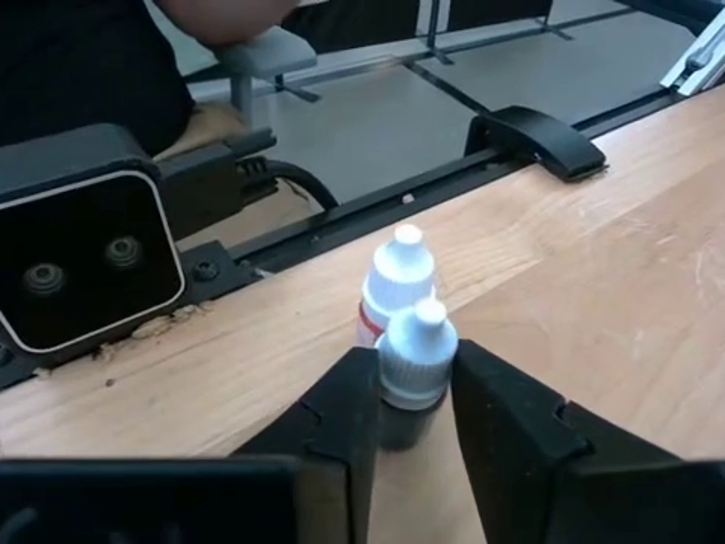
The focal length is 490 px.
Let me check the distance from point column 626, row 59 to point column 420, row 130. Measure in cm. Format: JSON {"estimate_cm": 133.2}
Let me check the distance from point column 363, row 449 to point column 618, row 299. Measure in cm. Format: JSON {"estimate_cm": 12.6}
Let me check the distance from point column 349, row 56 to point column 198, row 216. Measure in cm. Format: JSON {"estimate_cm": 215.1}
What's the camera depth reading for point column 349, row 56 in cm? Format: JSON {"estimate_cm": 209.6}
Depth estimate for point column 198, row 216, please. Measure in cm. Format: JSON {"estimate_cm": 14.4}
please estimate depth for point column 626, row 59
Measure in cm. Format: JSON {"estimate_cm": 237.4}
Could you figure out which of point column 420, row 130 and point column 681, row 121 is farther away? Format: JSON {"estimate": "point column 420, row 130"}
